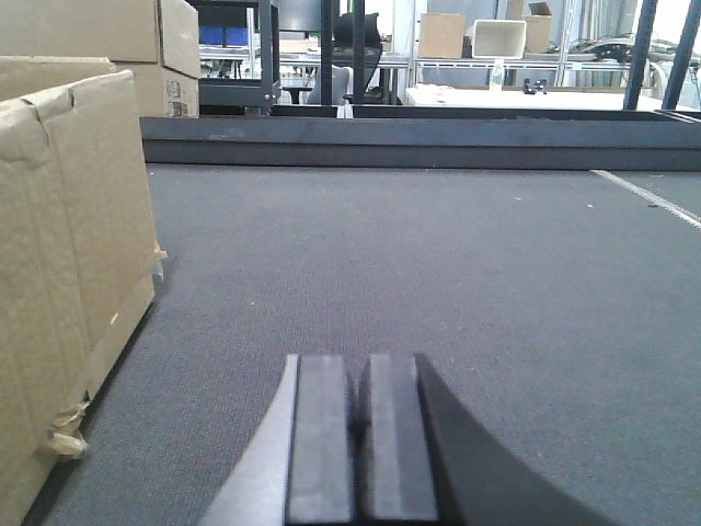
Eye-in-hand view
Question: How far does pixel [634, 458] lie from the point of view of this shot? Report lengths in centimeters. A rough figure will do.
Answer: 32cm from the camera.

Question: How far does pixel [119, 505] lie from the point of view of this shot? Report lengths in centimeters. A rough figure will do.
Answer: 28cm from the camera.

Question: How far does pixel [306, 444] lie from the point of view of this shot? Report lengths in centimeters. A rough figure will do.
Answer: 8cm from the camera.

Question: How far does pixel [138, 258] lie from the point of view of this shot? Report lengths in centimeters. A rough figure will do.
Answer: 42cm from the camera.

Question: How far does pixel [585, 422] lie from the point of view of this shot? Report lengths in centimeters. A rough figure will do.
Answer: 35cm from the camera.

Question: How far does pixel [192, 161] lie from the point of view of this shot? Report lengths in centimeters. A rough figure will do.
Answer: 92cm from the camera.

